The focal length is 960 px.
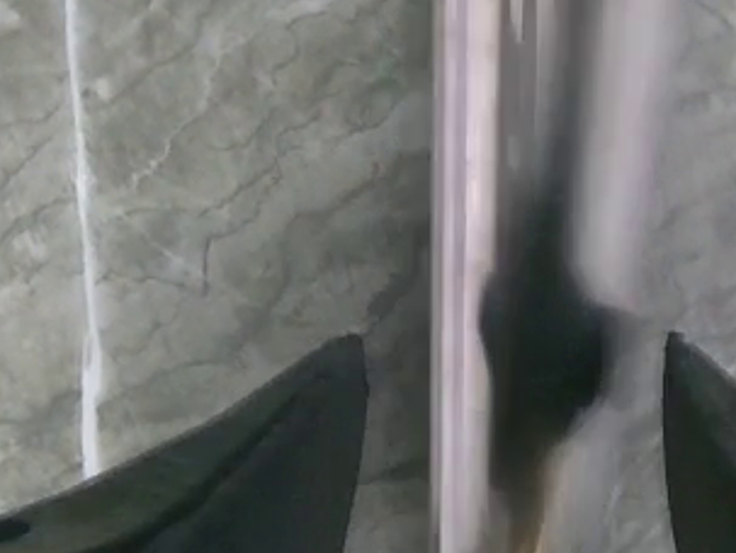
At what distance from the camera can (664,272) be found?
0.18 meters

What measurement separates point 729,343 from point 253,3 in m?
0.11

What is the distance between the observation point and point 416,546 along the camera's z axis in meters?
0.17

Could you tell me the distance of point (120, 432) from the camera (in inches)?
6.37

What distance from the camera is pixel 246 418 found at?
0.11m

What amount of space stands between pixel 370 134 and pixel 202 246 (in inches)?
1.29

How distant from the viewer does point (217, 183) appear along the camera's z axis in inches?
6.29

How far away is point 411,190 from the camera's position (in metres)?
0.17

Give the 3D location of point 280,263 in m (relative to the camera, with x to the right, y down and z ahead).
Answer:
(-0.014, -0.002, 0.163)

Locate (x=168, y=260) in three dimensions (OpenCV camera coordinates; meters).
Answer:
(-0.031, -0.003, 0.160)

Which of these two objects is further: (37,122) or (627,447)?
(627,447)

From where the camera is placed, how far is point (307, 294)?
16.5 centimetres

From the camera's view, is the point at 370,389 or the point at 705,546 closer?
the point at 705,546

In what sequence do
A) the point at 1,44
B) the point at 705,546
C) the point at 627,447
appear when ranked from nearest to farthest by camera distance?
the point at 705,546
the point at 1,44
the point at 627,447

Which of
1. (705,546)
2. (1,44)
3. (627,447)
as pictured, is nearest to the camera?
(705,546)

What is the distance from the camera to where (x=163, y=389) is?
0.16 metres

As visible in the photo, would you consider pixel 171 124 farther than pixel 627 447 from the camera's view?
No

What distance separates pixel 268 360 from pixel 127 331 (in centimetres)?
2.2

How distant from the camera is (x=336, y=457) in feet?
0.43

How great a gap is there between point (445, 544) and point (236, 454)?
0.258ft

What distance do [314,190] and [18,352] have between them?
5.1 cm

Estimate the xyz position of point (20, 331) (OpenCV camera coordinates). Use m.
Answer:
(-0.052, 0.008, 0.157)

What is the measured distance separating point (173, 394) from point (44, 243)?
3.1 cm
